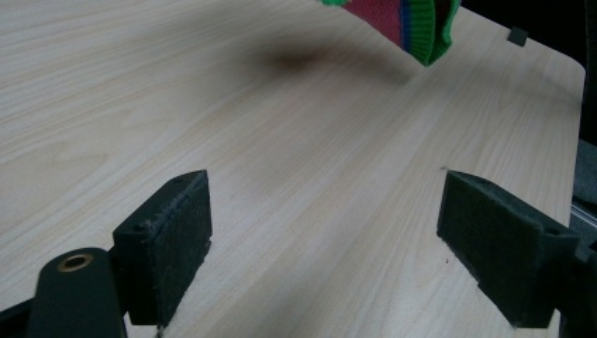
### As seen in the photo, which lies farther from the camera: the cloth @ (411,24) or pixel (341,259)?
cloth @ (411,24)

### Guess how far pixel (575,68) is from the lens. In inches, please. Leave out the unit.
13.8

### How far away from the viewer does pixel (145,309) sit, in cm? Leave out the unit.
6.6

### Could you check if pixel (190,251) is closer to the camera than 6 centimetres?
No

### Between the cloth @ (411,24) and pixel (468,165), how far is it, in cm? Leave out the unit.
10.7

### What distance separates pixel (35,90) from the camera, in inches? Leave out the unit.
7.2

